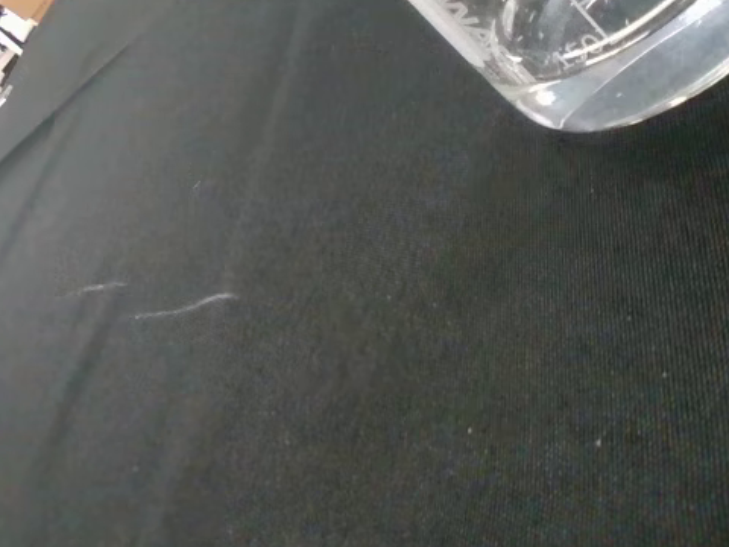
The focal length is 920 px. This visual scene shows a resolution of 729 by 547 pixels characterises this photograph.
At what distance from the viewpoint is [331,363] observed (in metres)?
0.189

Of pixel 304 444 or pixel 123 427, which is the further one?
pixel 123 427

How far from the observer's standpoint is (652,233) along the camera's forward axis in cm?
14.5

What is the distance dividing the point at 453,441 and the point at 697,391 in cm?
4.2

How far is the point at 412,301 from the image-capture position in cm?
18.1

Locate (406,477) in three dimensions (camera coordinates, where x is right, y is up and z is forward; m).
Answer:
(0.007, -0.034, 0.154)

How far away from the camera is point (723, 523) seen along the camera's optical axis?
0.365 feet

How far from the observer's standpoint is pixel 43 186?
1.568 ft

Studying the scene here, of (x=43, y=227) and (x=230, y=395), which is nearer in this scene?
(x=230, y=395)

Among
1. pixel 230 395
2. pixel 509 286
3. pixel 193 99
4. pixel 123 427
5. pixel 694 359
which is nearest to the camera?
pixel 694 359

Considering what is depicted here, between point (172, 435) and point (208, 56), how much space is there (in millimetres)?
208

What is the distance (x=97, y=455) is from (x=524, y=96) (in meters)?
0.153

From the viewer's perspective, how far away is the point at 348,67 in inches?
10.58

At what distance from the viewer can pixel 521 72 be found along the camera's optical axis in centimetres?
15.8

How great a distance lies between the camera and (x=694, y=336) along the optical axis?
12.9 cm

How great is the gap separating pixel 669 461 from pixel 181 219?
209 millimetres

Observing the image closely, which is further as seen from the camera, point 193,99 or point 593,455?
point 193,99

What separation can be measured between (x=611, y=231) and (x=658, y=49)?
29 millimetres

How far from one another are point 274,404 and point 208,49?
9.21 inches

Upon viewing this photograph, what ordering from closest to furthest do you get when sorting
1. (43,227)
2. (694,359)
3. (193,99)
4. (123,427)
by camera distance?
(694,359) < (123,427) < (193,99) < (43,227)

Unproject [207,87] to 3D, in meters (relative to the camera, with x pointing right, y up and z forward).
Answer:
(-0.061, 0.073, 0.361)

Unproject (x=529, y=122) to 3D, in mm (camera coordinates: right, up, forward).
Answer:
(33, 30, 186)

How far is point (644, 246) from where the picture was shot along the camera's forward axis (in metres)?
0.145
